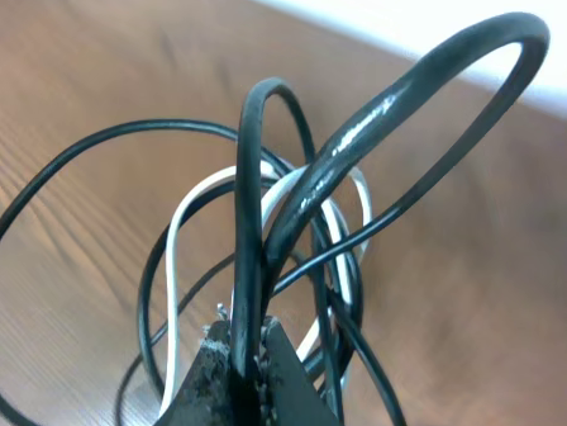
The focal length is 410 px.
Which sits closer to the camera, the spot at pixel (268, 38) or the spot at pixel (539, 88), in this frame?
The spot at pixel (539, 88)
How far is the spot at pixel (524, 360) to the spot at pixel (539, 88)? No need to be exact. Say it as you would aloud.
Twenty-one centimetres
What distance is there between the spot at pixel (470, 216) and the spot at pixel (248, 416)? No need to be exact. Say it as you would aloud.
Thirty-three centimetres
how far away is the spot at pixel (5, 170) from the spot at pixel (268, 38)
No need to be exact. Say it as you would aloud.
Thirty-two centimetres
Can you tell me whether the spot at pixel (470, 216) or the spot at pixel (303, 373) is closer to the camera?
The spot at pixel (303, 373)
